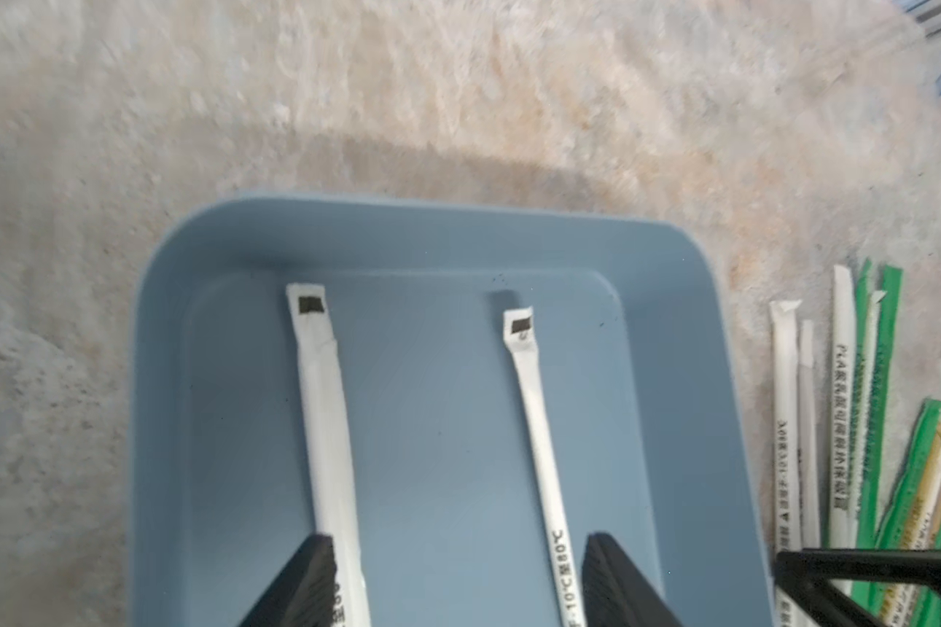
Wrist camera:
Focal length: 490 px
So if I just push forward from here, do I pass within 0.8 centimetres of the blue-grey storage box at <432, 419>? No
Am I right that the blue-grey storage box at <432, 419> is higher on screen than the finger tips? Yes.
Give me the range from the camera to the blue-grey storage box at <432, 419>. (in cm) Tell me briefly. Estimated at 15.2 centimetres.
